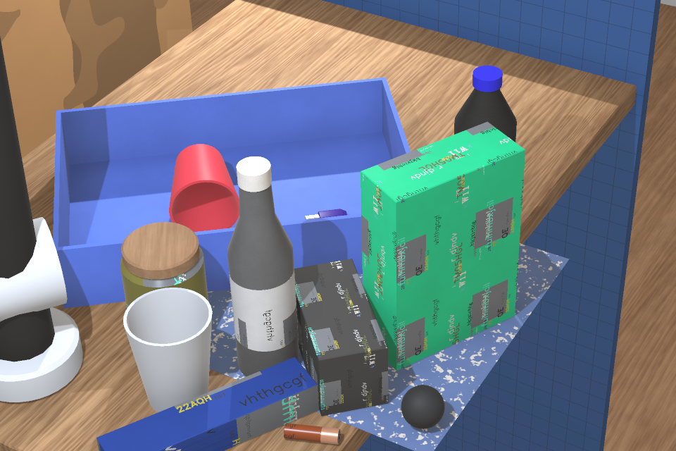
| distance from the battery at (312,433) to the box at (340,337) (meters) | 0.09 |
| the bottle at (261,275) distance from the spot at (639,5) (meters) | 0.67 |
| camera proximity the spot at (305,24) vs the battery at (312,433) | battery at (312,433) |
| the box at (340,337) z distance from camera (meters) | 1.27 |
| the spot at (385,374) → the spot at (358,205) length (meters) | 0.31 |
